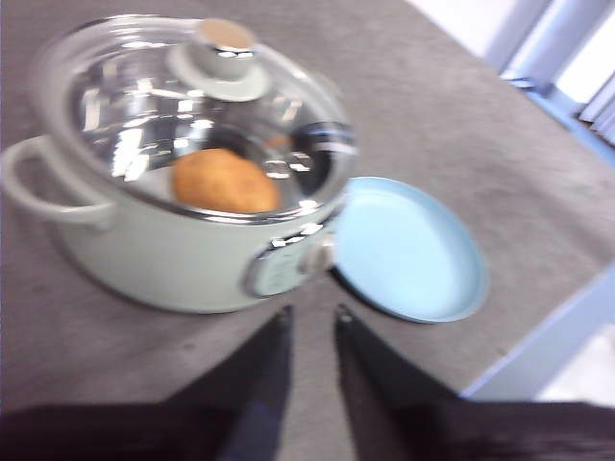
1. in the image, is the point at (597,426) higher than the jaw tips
no
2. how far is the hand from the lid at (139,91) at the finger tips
0.327 m
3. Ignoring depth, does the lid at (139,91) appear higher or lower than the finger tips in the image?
higher
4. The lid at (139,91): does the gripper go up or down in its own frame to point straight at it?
up
